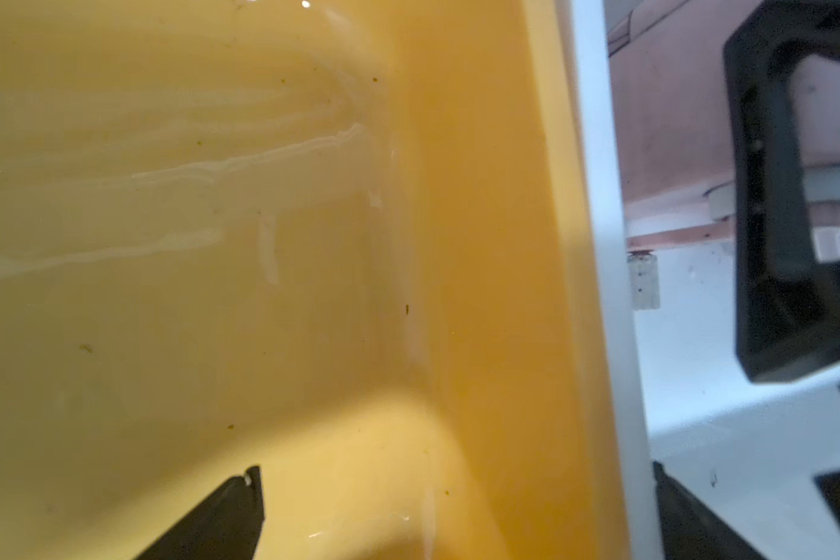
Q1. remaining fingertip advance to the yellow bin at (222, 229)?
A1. 4.3 cm

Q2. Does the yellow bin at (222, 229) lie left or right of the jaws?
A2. Left

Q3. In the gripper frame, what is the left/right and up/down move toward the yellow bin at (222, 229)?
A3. 6.2 cm to the left and 4.6 cm up

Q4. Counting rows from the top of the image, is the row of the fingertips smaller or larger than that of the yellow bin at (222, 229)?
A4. Larger

